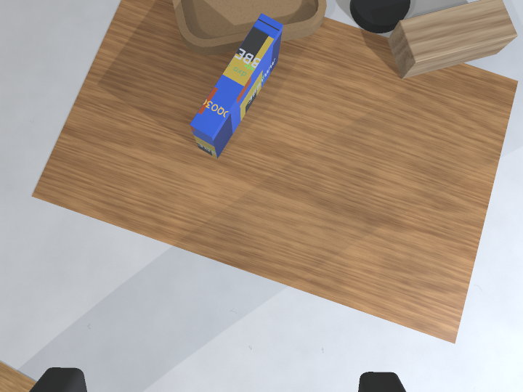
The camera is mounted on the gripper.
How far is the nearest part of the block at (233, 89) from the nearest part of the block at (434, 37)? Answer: 111 mm
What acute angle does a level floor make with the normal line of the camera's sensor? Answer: 80 degrees
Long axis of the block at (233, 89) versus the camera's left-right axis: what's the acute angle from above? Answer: 60 degrees
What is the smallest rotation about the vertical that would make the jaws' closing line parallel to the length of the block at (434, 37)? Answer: 17 degrees
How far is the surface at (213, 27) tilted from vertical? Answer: 90 degrees
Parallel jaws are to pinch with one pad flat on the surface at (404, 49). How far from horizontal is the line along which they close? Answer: 0 degrees
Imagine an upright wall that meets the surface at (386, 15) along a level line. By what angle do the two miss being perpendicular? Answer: 0 degrees
